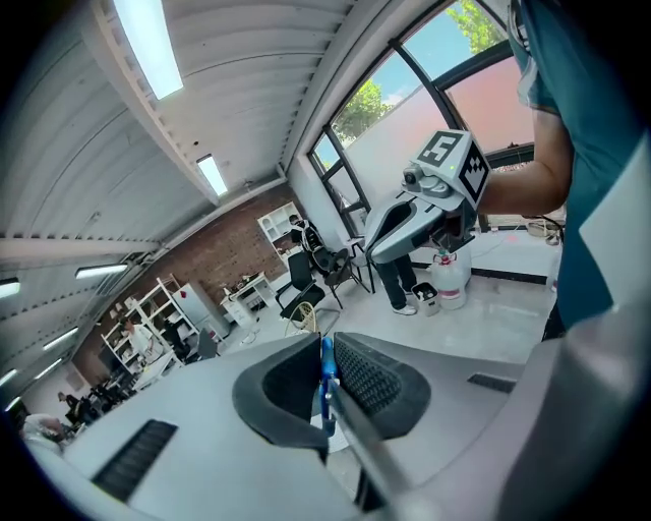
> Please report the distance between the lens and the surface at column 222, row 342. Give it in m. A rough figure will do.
4.3 metres.
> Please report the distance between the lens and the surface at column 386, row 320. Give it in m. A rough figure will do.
2.4 metres.
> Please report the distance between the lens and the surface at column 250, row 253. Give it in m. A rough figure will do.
5.7 metres.
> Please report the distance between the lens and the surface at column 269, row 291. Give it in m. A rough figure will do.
5.5 metres.
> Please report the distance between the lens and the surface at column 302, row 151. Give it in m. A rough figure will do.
4.4 metres.
